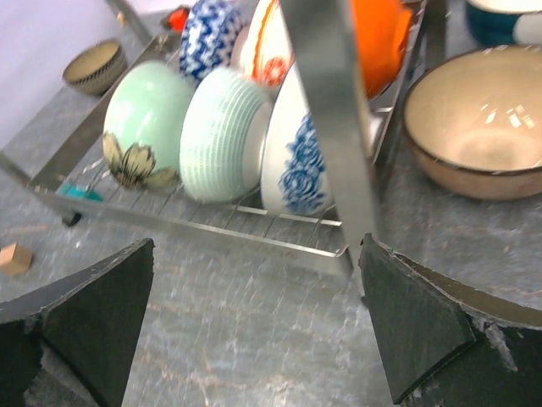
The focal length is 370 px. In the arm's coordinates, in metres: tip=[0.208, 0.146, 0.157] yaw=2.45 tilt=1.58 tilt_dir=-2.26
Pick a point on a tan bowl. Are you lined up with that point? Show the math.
Tan bowl: pixel (511, 110)
Going straight down, the gripper lands at: (332, 354)
Offset right in the image ≈ 0.170 m
Offset up in the image ≈ 0.158 m
Image right, in the arm's axes = (cos(yaw), sin(yaw)) = (cos(2.45), sin(2.45)) = (-0.770, 0.638)
Image up, in the arm's axes = (-sin(yaw), cos(yaw)) = (-0.638, -0.770)
Move = offset right × image right + offset up × image up = 0.170 × (-0.770, 0.638) + 0.158 × (-0.638, -0.770) = (-0.232, -0.013) m
Target = tip + move = (0.208, 0.146) + (-0.232, -0.013) = (-0.024, 0.133) m
Length of the move = √((-0.232)² + (-0.013)²) = 0.232 m
Lined up (within 0.02 m)? 0.232 ≥ 0.02, so no
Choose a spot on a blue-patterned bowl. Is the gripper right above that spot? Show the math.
Blue-patterned bowl: pixel (505, 21)
Going straight down, the gripper lands at: (332, 354)
Offset right in the image ≈ 0.195 m
Offset up in the image ≈ 0.242 m
Image right, in the arm's axes = (cos(yaw), sin(yaw)) = (cos(2.45), sin(2.45)) = (-0.770, 0.638)
Image up, in the arm's axes = (-sin(yaw), cos(yaw)) = (-0.638, -0.770)
Move = offset right × image right + offset up × image up = 0.195 × (-0.770, 0.638) + 0.242 × (-0.638, -0.770) = (-0.305, -0.062) m
Target = tip + move = (0.208, 0.146) + (-0.305, -0.062) = (-0.097, 0.084) m
Length of the move = √((-0.305)² + (-0.062)²) = 0.311 m
Lined up (within 0.02 m)? 0.311 ≥ 0.02, so no
